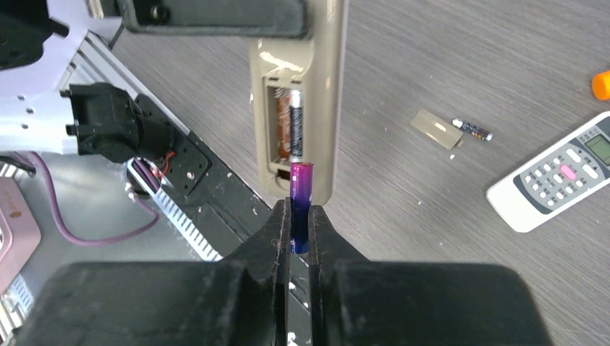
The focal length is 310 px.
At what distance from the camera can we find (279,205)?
0.136 meters

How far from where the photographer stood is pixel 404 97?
0.370 metres

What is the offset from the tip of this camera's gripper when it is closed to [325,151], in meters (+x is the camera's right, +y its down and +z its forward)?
(0.013, -0.029, 0.020)

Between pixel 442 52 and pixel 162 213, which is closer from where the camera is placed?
pixel 442 52

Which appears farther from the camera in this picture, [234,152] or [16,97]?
[234,152]

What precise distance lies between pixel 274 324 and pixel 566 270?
0.357 metres

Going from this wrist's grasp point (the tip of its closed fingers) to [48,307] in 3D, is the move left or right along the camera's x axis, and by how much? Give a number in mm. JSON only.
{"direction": "left", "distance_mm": 23}

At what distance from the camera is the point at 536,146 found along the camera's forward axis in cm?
31.6

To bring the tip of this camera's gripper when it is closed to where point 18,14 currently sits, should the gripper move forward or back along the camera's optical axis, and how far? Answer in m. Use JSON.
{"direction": "forward", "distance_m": 0.047}

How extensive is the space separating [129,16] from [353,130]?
0.937 ft

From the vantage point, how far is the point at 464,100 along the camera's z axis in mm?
345

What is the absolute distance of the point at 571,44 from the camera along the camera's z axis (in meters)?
0.313

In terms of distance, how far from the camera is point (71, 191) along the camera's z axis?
58.3 cm

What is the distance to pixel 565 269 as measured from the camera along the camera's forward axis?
29.9 cm

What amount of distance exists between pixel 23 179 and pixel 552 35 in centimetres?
91.6

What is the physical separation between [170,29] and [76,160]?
1.892ft

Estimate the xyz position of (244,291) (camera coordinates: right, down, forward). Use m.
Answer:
(-0.008, 0.015, 0.039)

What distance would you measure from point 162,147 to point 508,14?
47.4 cm

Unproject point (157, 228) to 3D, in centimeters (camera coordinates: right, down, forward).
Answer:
(-23.9, 8.6, 49.4)

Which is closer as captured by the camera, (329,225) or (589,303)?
(329,225)

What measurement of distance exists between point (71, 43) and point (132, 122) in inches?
14.06

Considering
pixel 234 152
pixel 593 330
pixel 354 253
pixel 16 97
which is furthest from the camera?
pixel 234 152

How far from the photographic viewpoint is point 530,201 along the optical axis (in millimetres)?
300

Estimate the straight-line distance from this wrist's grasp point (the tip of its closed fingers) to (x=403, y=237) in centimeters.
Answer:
24.3

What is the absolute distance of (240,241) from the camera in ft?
1.414

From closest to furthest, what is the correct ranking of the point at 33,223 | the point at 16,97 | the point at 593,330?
the point at 593,330, the point at 16,97, the point at 33,223

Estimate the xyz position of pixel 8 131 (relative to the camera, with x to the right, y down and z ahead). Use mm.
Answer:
(-312, -44, 323)
